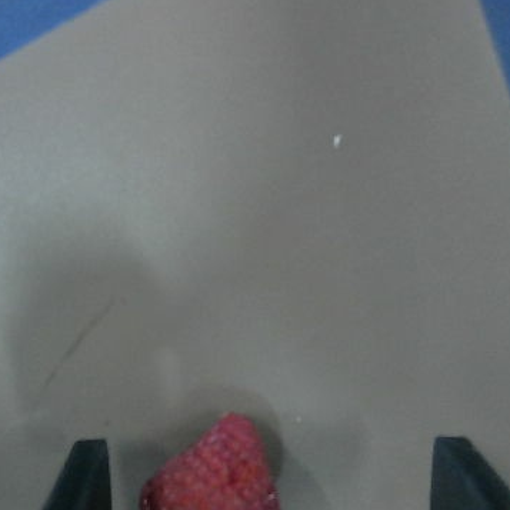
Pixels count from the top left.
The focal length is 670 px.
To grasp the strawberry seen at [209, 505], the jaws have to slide left.
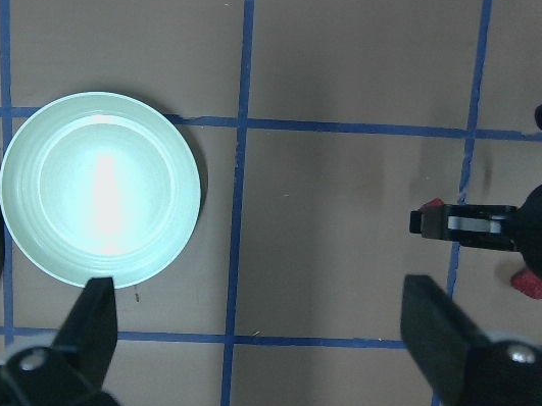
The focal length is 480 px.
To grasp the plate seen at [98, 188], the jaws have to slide left.
